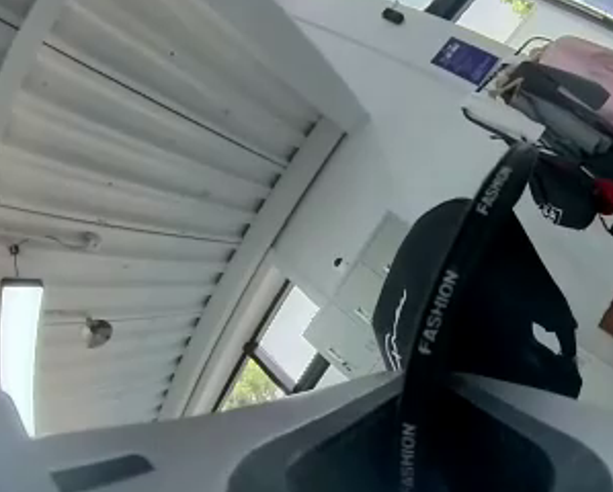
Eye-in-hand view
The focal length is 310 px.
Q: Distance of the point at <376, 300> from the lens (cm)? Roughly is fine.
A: 166
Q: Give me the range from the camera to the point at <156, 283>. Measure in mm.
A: 2409
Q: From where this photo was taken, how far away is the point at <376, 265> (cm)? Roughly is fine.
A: 168
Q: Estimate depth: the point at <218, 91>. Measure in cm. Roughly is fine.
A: 182
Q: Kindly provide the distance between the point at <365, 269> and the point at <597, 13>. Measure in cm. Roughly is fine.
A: 310
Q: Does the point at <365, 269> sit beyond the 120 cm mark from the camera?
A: yes
